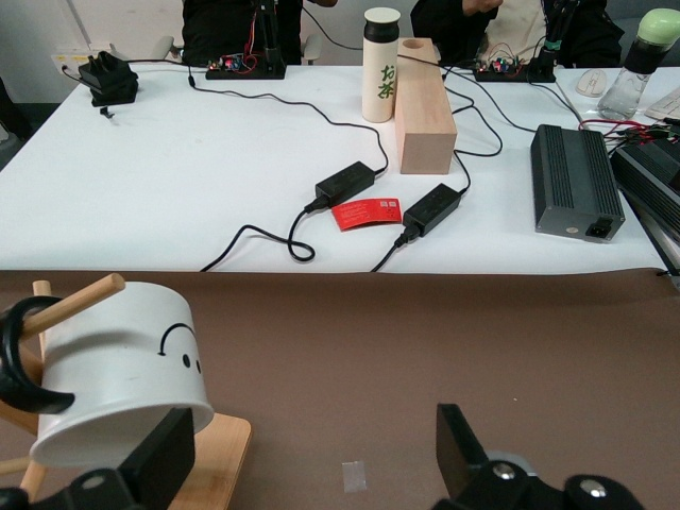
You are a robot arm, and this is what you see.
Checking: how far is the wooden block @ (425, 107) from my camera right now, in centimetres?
approximately 78.0 centimetres
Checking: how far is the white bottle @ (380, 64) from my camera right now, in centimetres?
approximately 81.5 centimetres
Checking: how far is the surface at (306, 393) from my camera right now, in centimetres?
approximately 51.4 centimetres
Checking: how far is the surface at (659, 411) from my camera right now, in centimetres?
approximately 49.7 centimetres
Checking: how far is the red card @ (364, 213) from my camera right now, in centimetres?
approximately 71.2 centimetres
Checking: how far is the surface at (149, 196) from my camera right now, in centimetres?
approximately 75.8 centimetres
